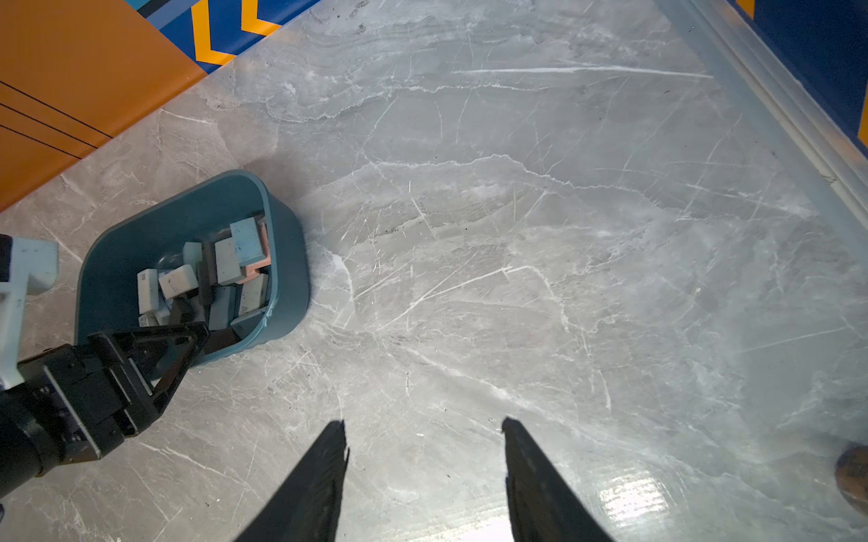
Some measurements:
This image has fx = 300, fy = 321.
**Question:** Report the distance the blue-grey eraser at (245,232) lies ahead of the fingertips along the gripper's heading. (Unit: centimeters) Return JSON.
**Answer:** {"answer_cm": 23.2}

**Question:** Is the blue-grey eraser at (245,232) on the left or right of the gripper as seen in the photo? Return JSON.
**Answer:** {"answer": "left"}

